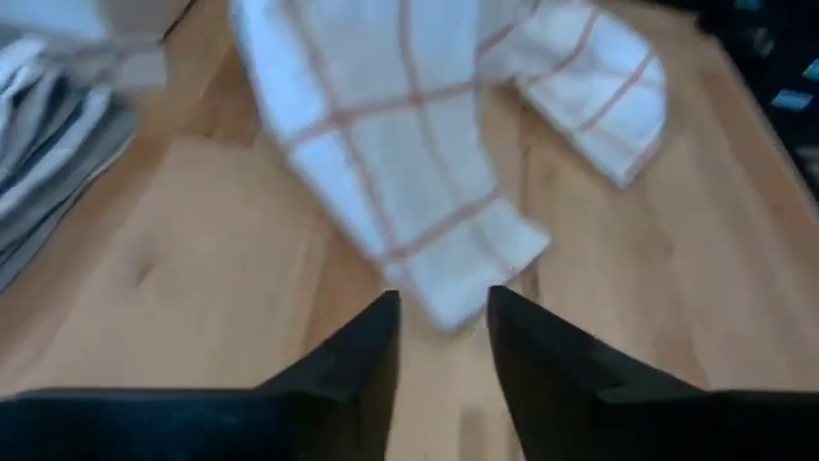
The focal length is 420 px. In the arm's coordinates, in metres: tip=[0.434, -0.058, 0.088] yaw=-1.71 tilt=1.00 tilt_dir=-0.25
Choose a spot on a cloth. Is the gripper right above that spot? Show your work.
Cloth: at (371, 68)
Spot straight below the gripper: (400, 402)
Error right in the picture ~ -0.027 m
Error up in the picture ~ 0.126 m
Picture right, in the arm's axes = (cos(yaw), sin(yaw)) = (cos(-1.71), sin(-1.71)) = (-0.139, -0.990)
Picture up, in the arm's axes = (-sin(yaw), cos(yaw)) = (0.990, -0.139)
Move = error right * picture right + error up * picture up = -0.027 * (-0.139, -0.990) + 0.126 * (0.990, -0.139) = (0.128, 0.009) m
New position = tip + move = (0.434, -0.058) + (0.128, 0.009) = (0.562, -0.049) m
Length of the move = sqrt(0.128**2 + 0.009**2) = 0.128 m
Lined up (within 0.02 m)? 0.128 >= 0.02, so no
